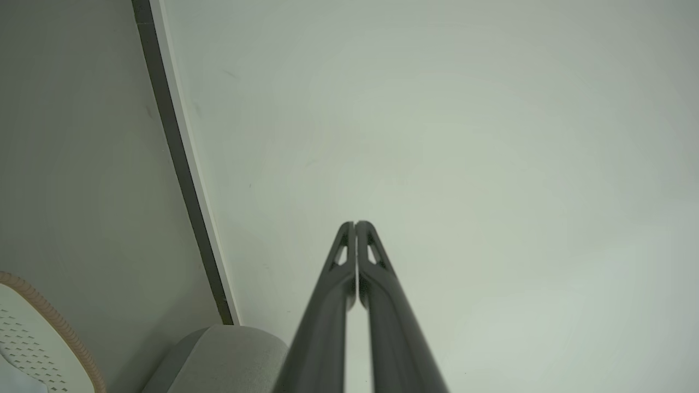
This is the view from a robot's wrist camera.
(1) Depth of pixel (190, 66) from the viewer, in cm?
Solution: The camera is 59 centimeters from pixel (190, 66).
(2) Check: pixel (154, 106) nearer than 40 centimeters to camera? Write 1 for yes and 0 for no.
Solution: 0
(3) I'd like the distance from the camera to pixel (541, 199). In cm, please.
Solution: It's 71 centimeters away.
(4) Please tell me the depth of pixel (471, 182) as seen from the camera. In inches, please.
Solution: It's roughly 27 inches from the lens.
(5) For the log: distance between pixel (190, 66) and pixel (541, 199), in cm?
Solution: 94 centimeters or so.
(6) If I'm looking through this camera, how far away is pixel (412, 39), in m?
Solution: About 0.56 meters from the camera.
